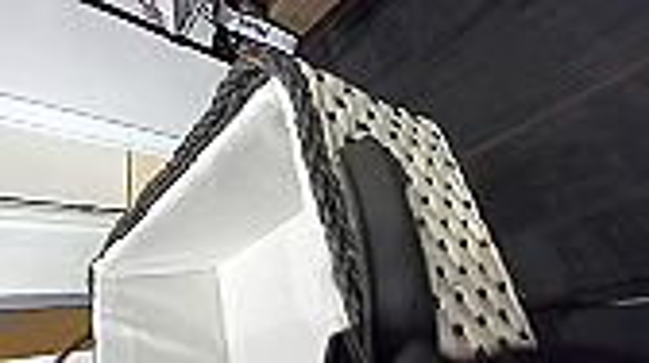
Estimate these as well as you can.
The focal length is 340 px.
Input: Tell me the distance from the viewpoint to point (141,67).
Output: 175.5 centimeters
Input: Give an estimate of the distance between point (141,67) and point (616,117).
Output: 192.7 centimeters
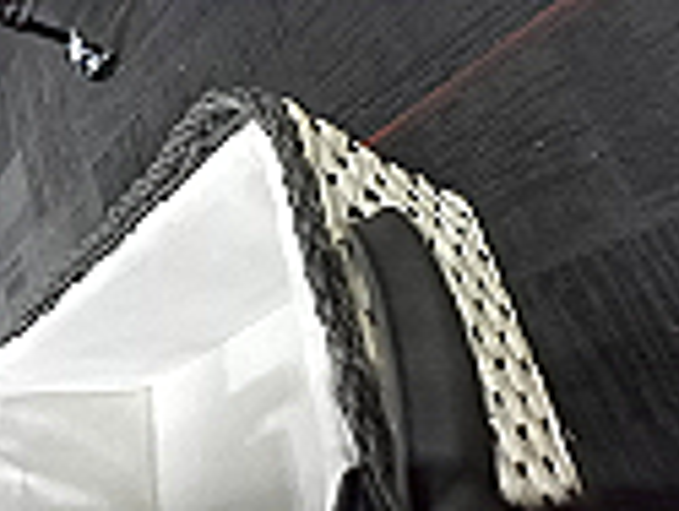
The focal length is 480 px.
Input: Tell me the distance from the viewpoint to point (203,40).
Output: 85.5 centimeters
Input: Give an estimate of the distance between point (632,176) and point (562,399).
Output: 23.4 centimeters
